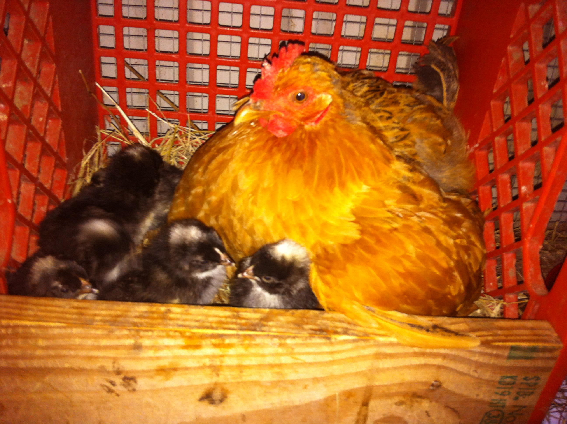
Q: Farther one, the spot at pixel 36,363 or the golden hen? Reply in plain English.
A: It would be the golden hen.
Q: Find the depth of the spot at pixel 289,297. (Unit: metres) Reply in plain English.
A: About 0.437 m from the camera.
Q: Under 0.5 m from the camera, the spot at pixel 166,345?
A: Yes
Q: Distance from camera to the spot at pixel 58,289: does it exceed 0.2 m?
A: Yes
